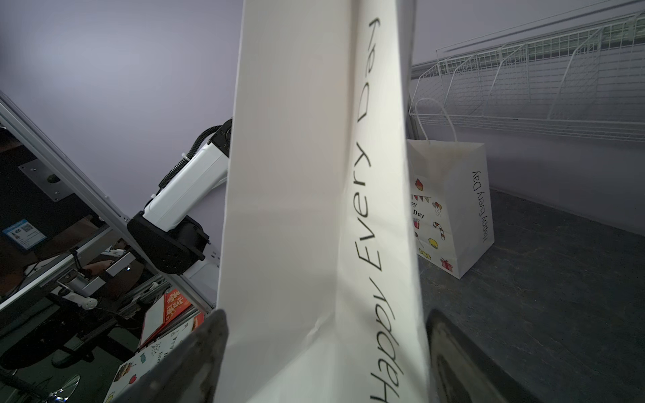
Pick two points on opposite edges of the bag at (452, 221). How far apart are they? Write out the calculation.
True span ~ 30.5 cm
Edge pixels: (445, 142), (457, 277)
Span in pixels = sqrt((457 - 445)**2 + (277 - 142)**2) = 136 px
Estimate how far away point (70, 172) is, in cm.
57.6
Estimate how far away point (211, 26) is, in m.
0.609
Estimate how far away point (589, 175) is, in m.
0.508
